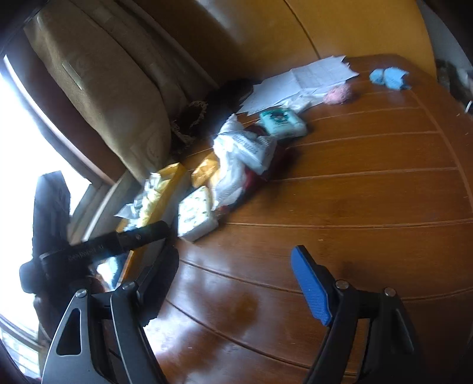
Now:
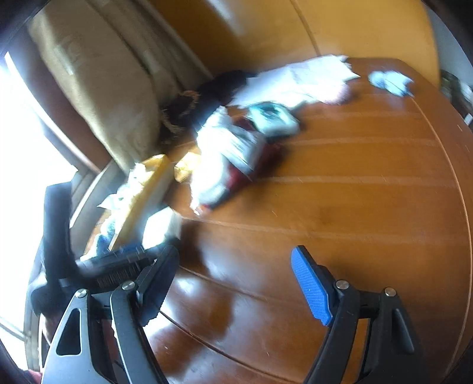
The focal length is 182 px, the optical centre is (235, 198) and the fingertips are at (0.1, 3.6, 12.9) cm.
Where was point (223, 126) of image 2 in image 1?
[236, 132]
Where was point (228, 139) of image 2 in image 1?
[243, 144]
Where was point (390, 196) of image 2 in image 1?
[398, 186]
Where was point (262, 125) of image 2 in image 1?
[272, 129]
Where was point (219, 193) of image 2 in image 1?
[237, 195]
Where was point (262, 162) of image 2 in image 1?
[275, 163]
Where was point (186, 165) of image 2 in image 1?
[202, 172]
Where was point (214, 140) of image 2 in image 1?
[229, 146]
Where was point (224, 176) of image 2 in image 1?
[241, 179]
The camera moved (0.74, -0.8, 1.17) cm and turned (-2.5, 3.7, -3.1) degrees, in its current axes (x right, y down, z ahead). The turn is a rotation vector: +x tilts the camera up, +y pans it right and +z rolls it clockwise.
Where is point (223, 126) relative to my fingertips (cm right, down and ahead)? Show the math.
Same point in image 1: (236, 132)
Lens distortion: small
Corrected for the turn = (236, 132) rotated by (2.5, -3.7, 3.1) degrees = (228, 123)
Parallax in x = 228 - 223 = 5 px, too small to triangulate
Depth by eye ≈ 21.7 cm
Right of the camera ≈ -1.5 cm
Down from the camera ≈ -9.1 cm
Offset = (right, down, depth) - fingertips = (-1.5, -9.1, 21.7) - (0.1, 3.6, 12.9) = (-1.6, -12.7, 8.8) cm
Between the fingers? no
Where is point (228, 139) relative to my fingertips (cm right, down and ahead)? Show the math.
Same point in image 1: (243, 144)
Lens distortion: small
Corrected for the turn = (243, 144) rotated by (2.5, -3.7, 3.1) degrees = (234, 136)
Parallax in x = 234 - 228 = 6 px, too small to triangulate
Depth by eye ≈ 20.0 cm
Right of the camera ≈ -0.8 cm
Down from the camera ≈ -6.7 cm
Offset = (right, down, depth) - fingertips = (-0.8, -6.7, 20.0) - (0.1, 3.6, 12.9) = (-0.9, -10.3, 7.1) cm
Between the fingers? no
